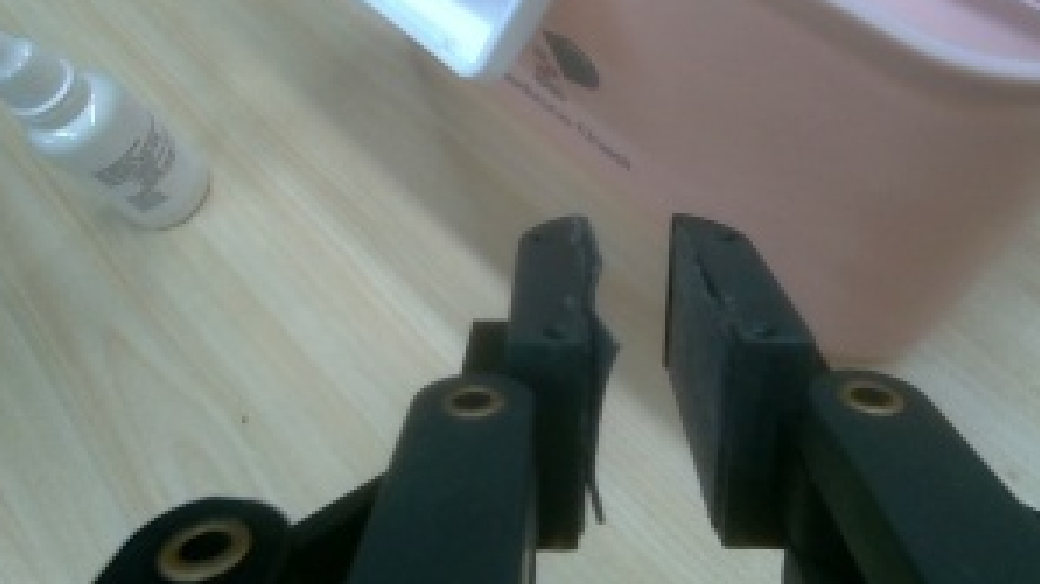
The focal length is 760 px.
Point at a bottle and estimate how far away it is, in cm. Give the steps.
Location: (96, 131)
Endpoints: (49, 160), (108, 81)
Size in the image = sqrt((108 - 49)**2 + (160 - 81)**2) = 99 px
Real size ~ 2.8 cm
Distance = focal length * real size / size in the image = 760 * 2.8 / 99 = 21.5 cm
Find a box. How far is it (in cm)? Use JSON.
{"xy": [838, 12], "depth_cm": 9.4}
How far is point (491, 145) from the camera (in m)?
0.25
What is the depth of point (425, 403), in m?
0.07
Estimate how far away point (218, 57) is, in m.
0.29
